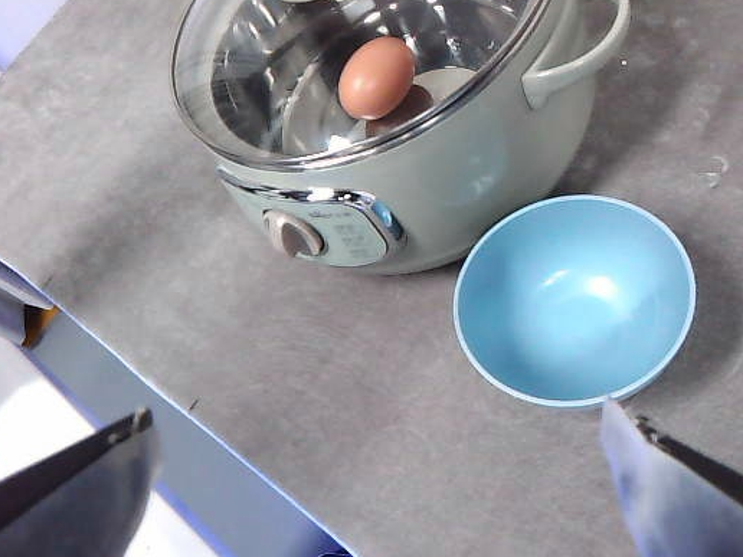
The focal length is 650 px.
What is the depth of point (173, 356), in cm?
49.2
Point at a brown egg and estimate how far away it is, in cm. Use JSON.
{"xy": [376, 75], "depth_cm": 42.1}
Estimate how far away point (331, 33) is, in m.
0.47
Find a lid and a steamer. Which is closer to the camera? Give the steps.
Lid: at (262, 72), depth ≈ 45.6 cm
Steamer: at (418, 189), depth ≈ 34.6 cm
Compare the depths: 34.6 < 45.6
Closer to the camera: steamer
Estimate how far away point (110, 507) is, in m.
0.11
